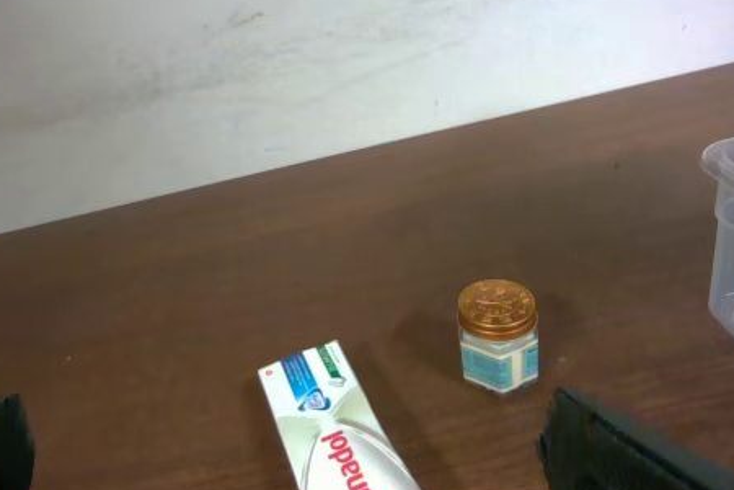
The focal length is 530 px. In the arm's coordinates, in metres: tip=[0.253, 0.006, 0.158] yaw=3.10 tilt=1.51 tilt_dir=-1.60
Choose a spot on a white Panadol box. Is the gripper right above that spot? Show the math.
White Panadol box: at (358, 485)
Spot straight below the gripper: below the picture
Offset right in the picture ≈ -0.002 m
Offset up in the picture ≈ 0.081 m
Picture right, in the arm's axes = (cos(yaw), sin(yaw)) = (cos(3.10), sin(3.10)) = (-0.999, 0.042)
Picture up, in the arm's axes = (-sin(yaw), cos(yaw)) = (-0.042, -0.999)
Move = offset right × picture right + offset up × picture up = -0.002 × (-0.999, 0.042) + 0.081 × (-0.042, -0.999) = (-0.001, -0.081) m
Goal = tip + move = (0.253, 0.006) + (-0.001, -0.081) = (0.252, -0.075) m
Length of the move = √((-0.001)² + (-0.081)²) = 0.081 m
Lined up (within 0.02 m)? 0.081 ≥ 0.02, so no
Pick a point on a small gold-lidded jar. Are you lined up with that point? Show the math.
Small gold-lidded jar: at (495, 302)
Spot straight below the gripper: below the picture
Offset right in the picture ≈ 0.083 m
Offset up in the picture ≈ 0.157 m
Picture right, in the arm's axes = (cos(yaw), sin(yaw)) = (cos(3.10), sin(3.10)) = (-0.999, 0.042)
Picture up, in the arm's axes = (-sin(yaw), cos(yaw)) = (-0.042, -0.999)
Move = offset right × picture right + offset up × picture up = 0.083 × (-0.999, 0.042) + 0.157 × (-0.042, -0.999) = (-0.090, -0.153) m
Goal = tip + move = (0.253, 0.006) + (-0.090, -0.153) = (0.163, -0.147) m
Length of the move = √((-0.090)² + (-0.153)²) = 0.178 m
Lined up (within 0.02 m)? 0.178 ≥ 0.02, so no
